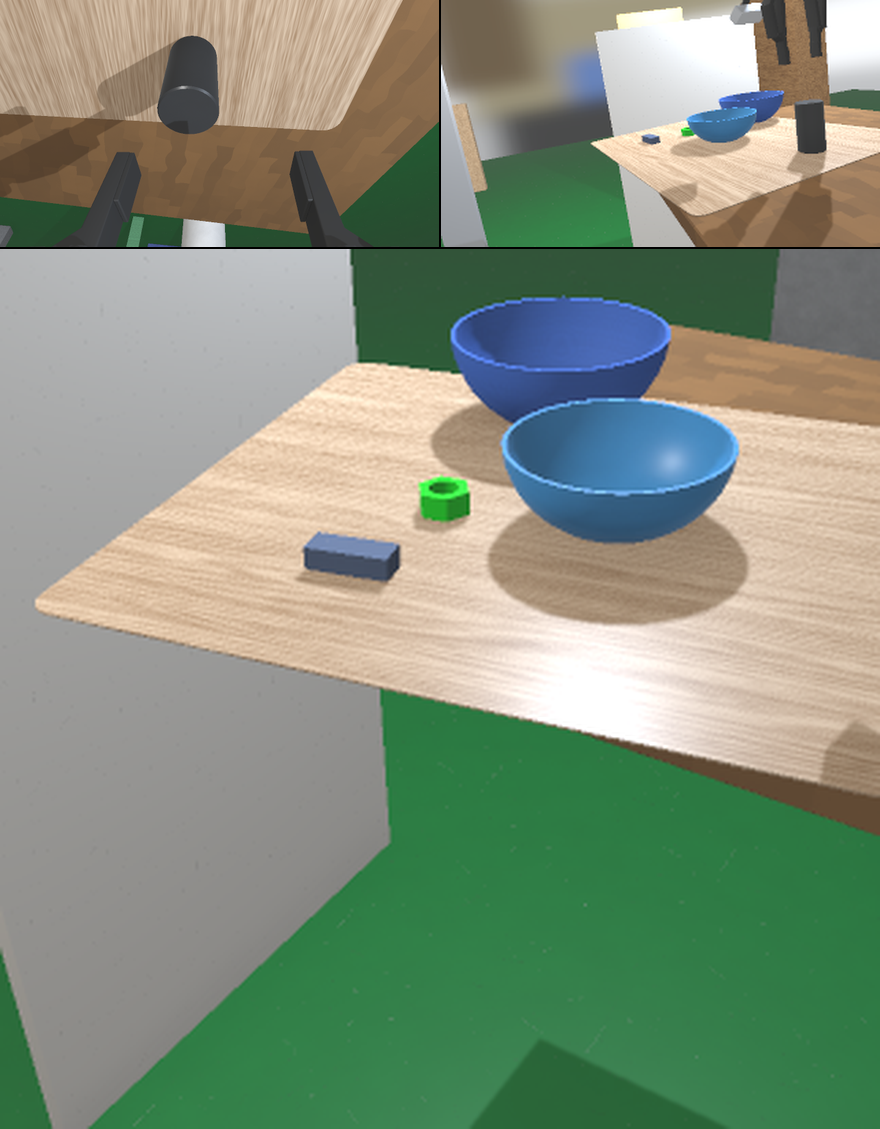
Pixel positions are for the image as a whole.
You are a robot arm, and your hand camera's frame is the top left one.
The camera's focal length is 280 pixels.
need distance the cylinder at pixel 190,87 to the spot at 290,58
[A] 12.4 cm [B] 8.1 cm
A
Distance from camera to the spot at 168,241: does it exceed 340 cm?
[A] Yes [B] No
B
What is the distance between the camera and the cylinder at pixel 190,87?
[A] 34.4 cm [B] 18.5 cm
B
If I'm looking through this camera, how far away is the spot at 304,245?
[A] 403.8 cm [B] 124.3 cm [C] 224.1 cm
C
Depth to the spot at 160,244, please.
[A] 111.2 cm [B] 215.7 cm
B
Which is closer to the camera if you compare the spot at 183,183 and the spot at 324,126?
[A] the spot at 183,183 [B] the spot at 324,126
B
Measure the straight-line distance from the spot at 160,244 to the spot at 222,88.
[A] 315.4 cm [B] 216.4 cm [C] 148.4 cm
B
